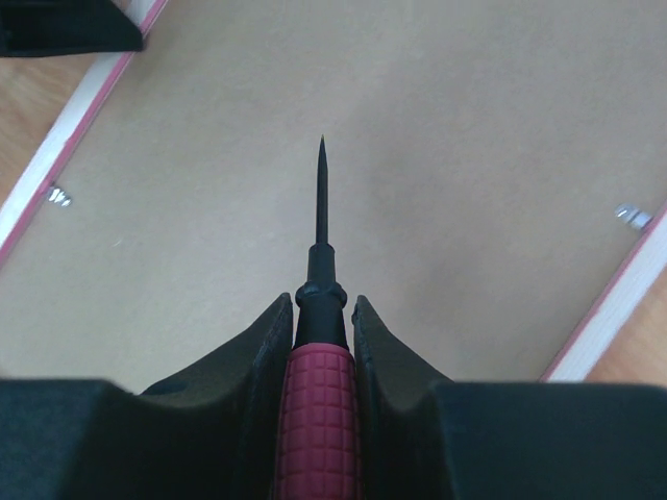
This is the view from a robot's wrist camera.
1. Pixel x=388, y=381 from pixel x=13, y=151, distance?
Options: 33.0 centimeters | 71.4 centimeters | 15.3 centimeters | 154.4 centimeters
33.0 centimeters
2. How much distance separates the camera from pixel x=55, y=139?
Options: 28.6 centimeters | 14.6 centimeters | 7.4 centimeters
28.6 centimeters
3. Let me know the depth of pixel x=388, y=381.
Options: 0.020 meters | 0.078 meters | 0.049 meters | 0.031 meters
0.078 meters
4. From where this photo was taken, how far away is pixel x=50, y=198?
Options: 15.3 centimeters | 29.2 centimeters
29.2 centimeters
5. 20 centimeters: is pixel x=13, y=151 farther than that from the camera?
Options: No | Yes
Yes
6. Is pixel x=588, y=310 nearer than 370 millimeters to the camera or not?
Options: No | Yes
Yes
